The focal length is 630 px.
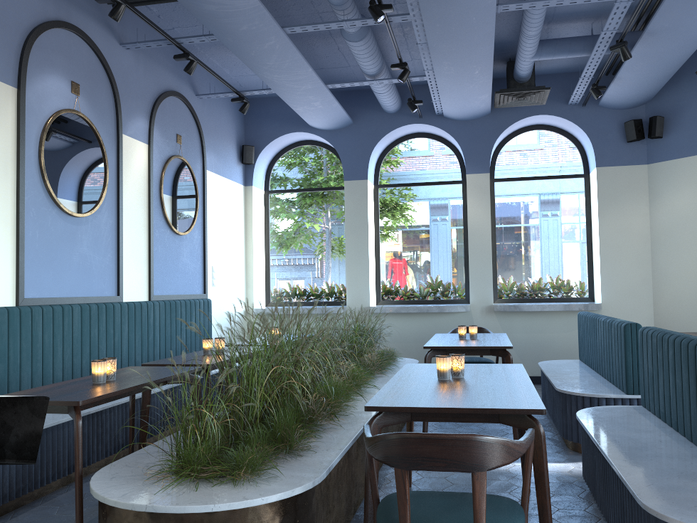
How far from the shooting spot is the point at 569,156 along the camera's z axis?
834 centimetres

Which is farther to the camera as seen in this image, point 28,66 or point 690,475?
point 28,66

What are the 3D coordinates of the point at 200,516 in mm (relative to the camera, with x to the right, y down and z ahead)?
(-524, 907, 2248)

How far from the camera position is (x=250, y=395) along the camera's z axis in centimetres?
297

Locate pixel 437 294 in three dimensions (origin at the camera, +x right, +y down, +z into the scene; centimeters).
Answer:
(122, 45, 863)

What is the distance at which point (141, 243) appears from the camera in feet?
19.8

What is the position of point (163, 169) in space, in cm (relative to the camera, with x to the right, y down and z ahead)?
(-189, -94, 646)

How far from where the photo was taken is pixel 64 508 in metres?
3.64

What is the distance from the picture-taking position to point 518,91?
282 inches

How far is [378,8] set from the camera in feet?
15.8

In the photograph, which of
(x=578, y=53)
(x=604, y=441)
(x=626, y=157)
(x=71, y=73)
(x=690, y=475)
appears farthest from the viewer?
(x=626, y=157)

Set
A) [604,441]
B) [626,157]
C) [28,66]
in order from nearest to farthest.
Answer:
[604,441] < [28,66] < [626,157]

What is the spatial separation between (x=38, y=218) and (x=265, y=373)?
2582 mm

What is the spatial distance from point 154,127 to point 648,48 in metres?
4.81

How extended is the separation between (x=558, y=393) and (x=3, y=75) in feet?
15.2

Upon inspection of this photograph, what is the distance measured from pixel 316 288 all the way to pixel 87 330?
4.26 m

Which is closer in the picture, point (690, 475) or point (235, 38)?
point (690, 475)

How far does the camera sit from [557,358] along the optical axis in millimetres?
7802

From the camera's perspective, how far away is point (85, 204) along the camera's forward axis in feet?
17.0

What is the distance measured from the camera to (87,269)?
5.20m

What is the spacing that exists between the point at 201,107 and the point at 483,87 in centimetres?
326

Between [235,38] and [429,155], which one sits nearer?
[235,38]

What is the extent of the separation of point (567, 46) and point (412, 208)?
3.07 metres
